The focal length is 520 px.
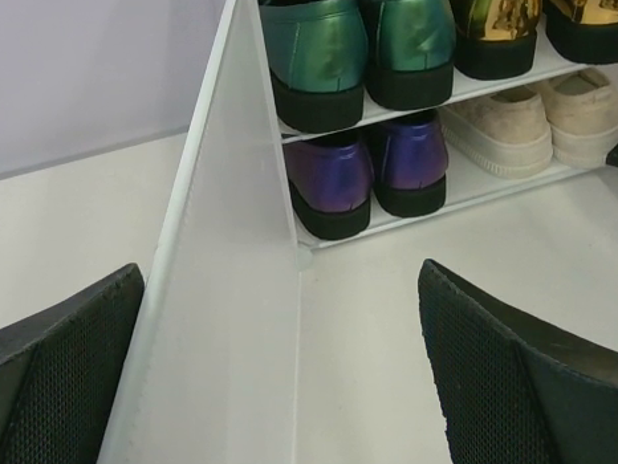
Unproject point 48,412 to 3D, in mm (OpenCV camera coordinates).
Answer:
(-45, 31, 89)

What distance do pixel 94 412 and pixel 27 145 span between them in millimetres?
678

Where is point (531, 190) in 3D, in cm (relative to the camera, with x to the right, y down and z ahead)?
(24.6, -4.7, 58.6)

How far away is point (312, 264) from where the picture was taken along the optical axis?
545 mm

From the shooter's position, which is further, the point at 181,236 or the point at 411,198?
the point at 411,198

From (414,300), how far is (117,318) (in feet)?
1.365

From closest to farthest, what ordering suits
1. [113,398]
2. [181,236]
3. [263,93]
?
[113,398], [181,236], [263,93]

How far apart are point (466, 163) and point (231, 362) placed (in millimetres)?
441

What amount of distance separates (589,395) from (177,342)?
0.107m

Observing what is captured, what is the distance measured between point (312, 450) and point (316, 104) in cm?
28.0

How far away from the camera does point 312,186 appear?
1.662ft

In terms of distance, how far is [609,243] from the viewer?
53.5cm

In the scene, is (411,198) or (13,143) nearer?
(411,198)

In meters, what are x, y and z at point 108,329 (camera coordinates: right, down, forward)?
(-0.046, 0.022, 0.118)

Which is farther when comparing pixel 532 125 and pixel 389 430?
pixel 532 125

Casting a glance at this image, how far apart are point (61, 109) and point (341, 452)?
1.769ft

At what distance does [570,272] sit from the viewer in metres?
0.517

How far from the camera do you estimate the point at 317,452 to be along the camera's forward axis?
1.402ft

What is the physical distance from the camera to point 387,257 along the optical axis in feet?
1.786

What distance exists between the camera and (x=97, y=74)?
641mm

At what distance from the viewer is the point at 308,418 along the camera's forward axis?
0.445m

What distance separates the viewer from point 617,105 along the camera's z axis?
0.532 meters

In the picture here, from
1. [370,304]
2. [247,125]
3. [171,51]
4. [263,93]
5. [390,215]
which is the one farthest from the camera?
[171,51]
